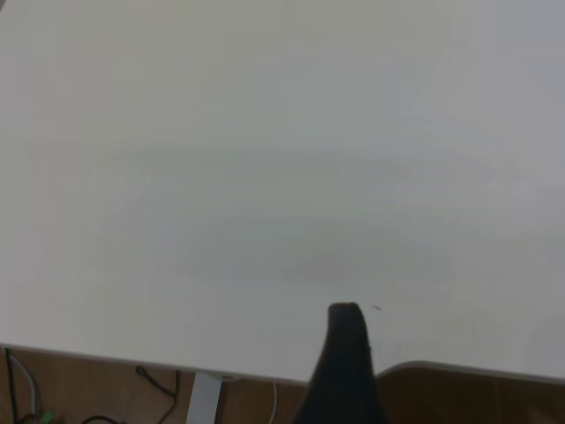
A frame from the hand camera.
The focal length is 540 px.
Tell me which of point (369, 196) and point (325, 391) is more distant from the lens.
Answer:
Of the two, point (369, 196) and point (325, 391), the farther is point (369, 196).
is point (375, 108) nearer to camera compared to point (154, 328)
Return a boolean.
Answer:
false
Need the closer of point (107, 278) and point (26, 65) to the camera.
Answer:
Of point (107, 278) and point (26, 65), the lower depth value goes to point (107, 278).
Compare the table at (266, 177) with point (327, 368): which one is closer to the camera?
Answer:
Of the table at (266, 177) and point (327, 368), the lower depth value goes to point (327, 368).
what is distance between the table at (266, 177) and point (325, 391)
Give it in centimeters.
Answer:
The direct distance between the table at (266, 177) and point (325, 391) works out to 35.6 cm.
